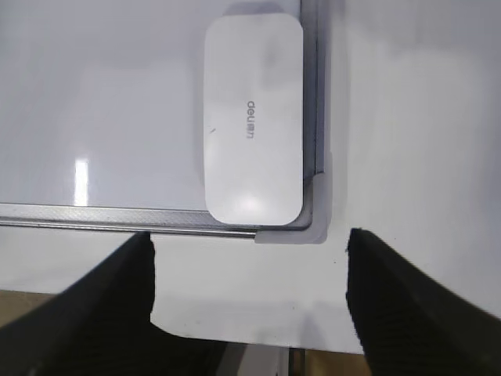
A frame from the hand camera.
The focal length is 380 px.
- the eraser at pixel (x=254, y=117) gripper-relative location: Right 0.6 cm, up 0.7 cm and forward 13.0 cm
